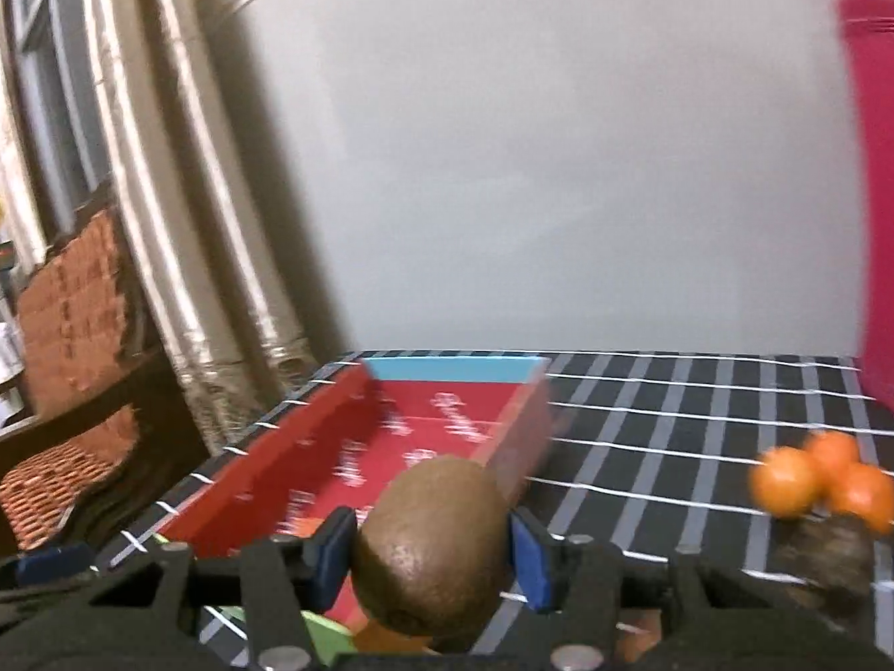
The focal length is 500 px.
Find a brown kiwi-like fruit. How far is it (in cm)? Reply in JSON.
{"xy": [430, 565], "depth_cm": 11.0}
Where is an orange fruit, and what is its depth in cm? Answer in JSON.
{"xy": [785, 481], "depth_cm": 20.8}
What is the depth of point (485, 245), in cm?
51.9
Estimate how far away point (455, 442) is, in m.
0.385
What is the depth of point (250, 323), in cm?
66.9
